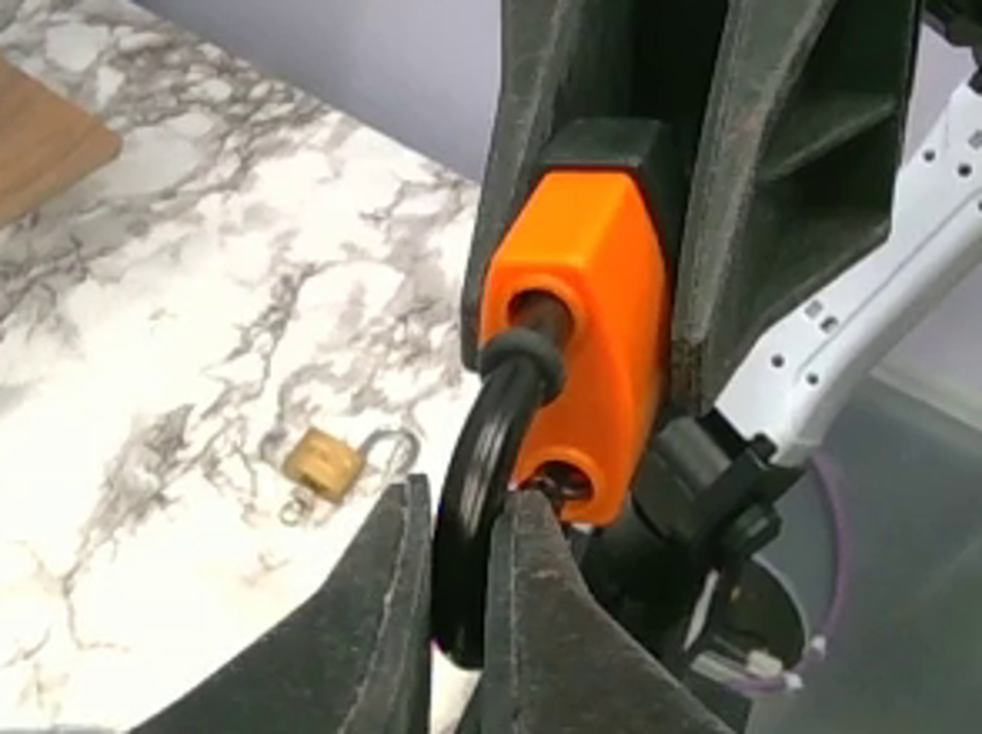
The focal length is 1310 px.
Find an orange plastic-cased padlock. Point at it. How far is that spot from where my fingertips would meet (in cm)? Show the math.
Where the fingertips would meet: at (470, 521), depth ≈ 14.9 cm
Orange plastic-cased padlock: at (579, 248), depth ≈ 16.4 cm
Ahead = object depth − fingertip depth = 16.4 − 14.9 = 1.5 cm
Right of the fingertips ≈ 1.3 cm
Down from the fingertips ≈ -3.2 cm
Total distance = √(ahead² + right² + down²) = √(1.5² + 1.3² + (-3.2)²) = 3.8 cm
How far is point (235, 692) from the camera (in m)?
0.088
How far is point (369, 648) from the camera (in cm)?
9.6
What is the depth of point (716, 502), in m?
0.629
